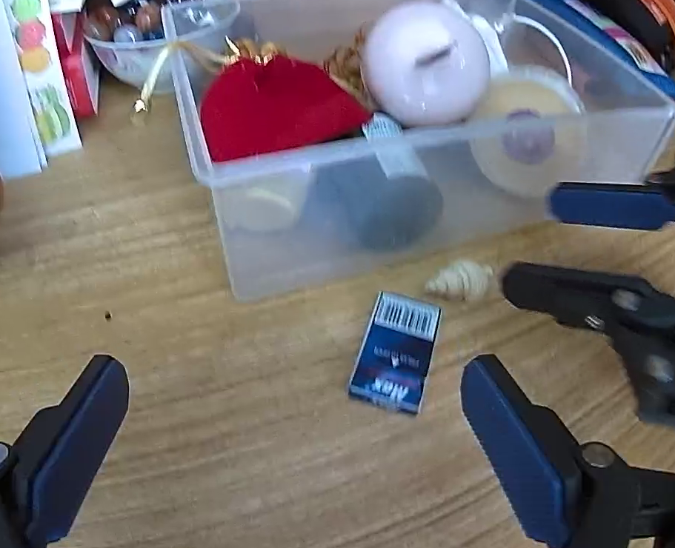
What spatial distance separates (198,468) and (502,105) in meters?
0.21

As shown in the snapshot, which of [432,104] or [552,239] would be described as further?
[552,239]

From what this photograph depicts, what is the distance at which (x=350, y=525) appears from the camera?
5.26 inches

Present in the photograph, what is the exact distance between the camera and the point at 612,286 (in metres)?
0.12

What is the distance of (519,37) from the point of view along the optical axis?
291 millimetres

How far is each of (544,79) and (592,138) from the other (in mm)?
38

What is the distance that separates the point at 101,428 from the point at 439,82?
181 mm

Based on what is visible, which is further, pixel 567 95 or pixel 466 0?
pixel 466 0

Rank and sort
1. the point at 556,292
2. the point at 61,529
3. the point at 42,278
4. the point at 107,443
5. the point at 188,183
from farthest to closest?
the point at 188,183 > the point at 42,278 > the point at 556,292 > the point at 107,443 > the point at 61,529

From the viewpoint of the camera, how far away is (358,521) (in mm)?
135

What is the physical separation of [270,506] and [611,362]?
159mm

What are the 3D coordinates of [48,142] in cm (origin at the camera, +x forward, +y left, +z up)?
(22.2, 17.1, 7.6)

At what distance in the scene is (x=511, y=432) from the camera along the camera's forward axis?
85 mm

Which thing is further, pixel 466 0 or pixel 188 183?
pixel 466 0

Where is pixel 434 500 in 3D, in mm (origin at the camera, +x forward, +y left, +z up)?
(141, -35, -78)

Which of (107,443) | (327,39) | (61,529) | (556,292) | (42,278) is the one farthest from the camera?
(327,39)

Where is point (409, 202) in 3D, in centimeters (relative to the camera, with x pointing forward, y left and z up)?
(16.8, -2.7, 2.7)

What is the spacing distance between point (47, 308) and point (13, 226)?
64 mm

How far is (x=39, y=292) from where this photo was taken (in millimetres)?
172

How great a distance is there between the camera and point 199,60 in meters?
0.19

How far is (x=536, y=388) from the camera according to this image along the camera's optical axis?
171 mm

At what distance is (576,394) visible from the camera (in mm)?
170

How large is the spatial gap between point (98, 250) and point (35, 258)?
34 millimetres
